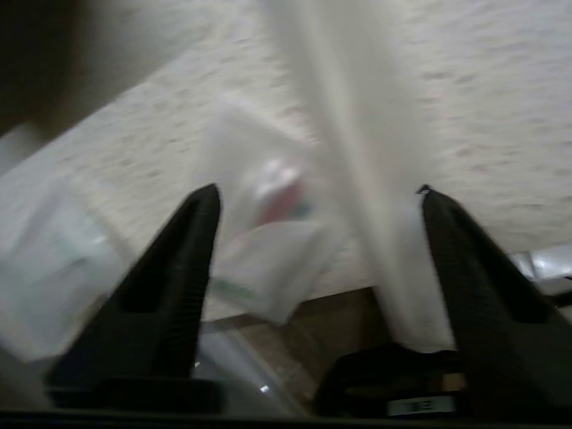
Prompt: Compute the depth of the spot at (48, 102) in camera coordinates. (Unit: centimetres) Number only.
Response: 16.1

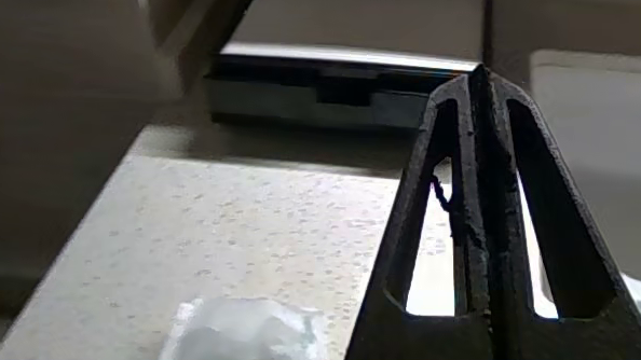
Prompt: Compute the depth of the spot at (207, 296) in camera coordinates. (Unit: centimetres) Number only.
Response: 45.6

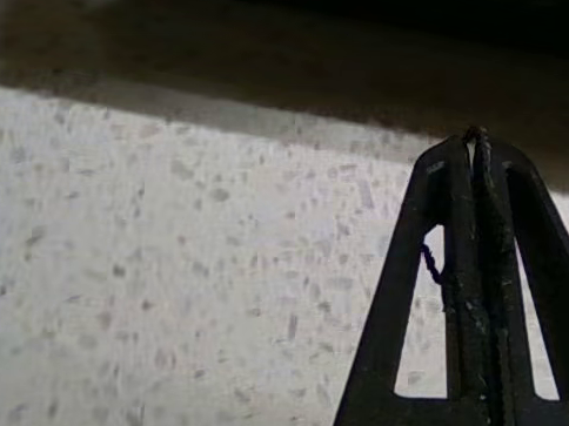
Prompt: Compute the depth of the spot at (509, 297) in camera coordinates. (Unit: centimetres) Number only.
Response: 9.2

